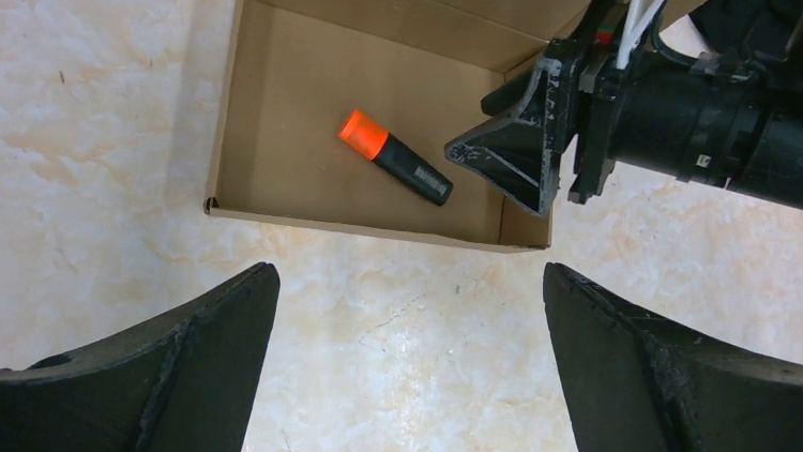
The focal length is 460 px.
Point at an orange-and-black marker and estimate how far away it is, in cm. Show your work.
Position in the image: (365, 135)
Edge pixels: (345, 122), (448, 196)
Span in pixels = √((448 − 345)² + (196 − 122)²) = 127 px
Real span ≈ 10.3 cm
Depth = focal length × real span / span in pixels = 460 × 10.3 / 127 = 37.3 cm
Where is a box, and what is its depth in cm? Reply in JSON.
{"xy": [390, 38], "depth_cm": 41.3}
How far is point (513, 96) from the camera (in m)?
0.311
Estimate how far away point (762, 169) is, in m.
0.197
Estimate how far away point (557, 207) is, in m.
0.462
